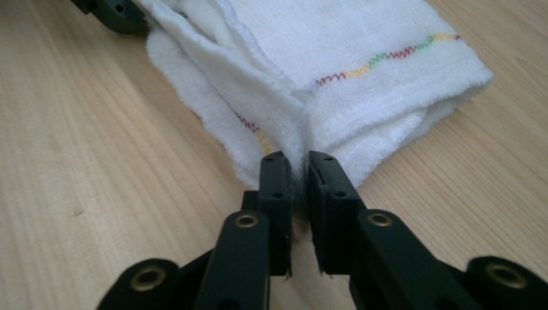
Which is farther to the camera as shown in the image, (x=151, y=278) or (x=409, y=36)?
(x=409, y=36)

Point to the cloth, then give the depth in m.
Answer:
[362, 52], 0.129 m

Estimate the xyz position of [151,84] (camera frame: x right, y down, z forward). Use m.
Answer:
(-0.059, -0.034, 0.136)

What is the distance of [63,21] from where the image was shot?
147 millimetres

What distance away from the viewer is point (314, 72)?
11.9cm

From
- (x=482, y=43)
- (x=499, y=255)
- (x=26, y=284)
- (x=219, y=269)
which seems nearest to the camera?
(x=219, y=269)

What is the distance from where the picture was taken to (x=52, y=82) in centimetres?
13.0

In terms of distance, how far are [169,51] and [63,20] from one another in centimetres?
6.9

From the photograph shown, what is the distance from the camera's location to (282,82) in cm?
10.3

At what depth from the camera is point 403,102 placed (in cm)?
11.2

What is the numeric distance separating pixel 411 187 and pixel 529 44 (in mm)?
157

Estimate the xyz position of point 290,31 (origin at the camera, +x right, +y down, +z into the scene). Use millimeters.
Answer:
(8, -59, 135)

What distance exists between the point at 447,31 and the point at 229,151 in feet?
0.42

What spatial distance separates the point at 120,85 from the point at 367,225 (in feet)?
0.42

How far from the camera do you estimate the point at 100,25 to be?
0.490 feet

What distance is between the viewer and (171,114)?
13.1 centimetres

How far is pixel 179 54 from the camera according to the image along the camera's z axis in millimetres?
129

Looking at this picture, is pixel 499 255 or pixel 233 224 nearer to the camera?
pixel 233 224
